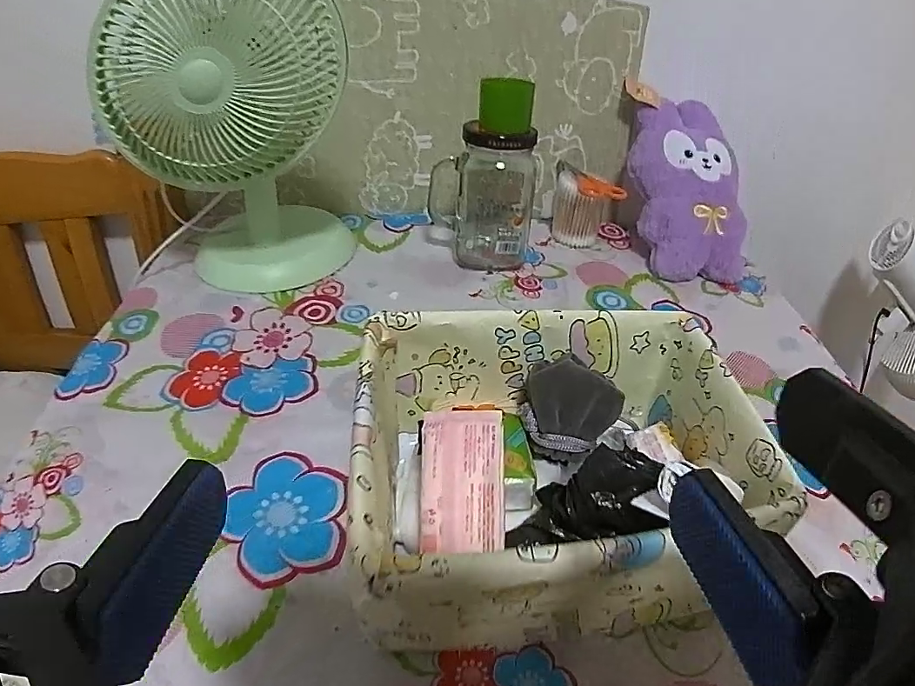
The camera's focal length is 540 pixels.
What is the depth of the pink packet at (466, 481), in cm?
25.0
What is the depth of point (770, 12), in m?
0.511
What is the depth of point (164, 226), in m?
0.598
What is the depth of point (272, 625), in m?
0.228
